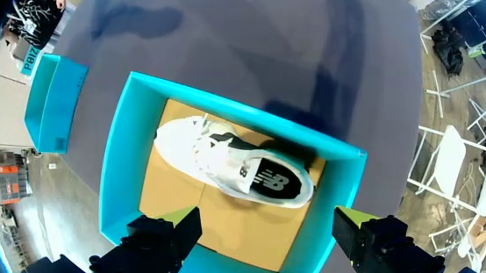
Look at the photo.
Operator: distance camera the dark insole at pixel (275, 182)
Roughly is fine.
Robot: about 30 cm
Operator: distance camera the shoe at pixel (205, 149)
Roughly is fine.
Robot: about 27 cm
Operator: open gripper how much for the shoe at pixel (205, 149)? Roughly is fine.
Robot: about 8 cm
Operator: what's the real distance the dark insole at pixel (275, 182) to the shoe at pixel (205, 149)
Roughly is fine.
Robot: about 13 cm
